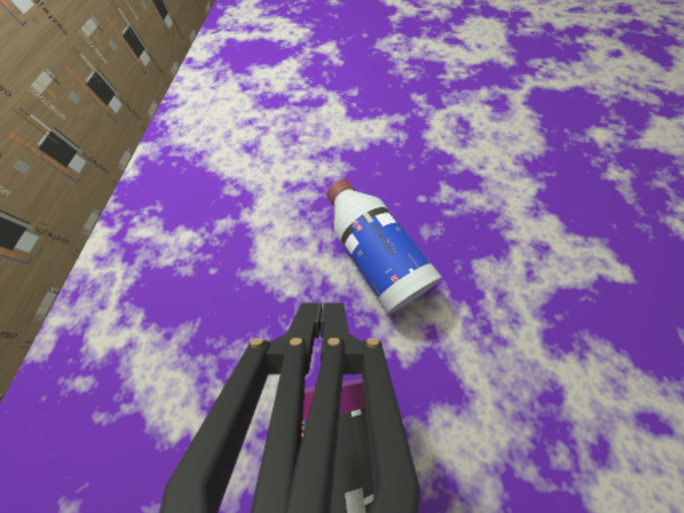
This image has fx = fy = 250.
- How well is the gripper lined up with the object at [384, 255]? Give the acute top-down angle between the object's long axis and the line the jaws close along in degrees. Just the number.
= 60
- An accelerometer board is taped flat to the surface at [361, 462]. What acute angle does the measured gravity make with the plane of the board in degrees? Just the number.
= 62
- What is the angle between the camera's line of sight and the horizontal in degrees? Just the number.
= 66
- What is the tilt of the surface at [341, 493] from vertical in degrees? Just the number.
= 86
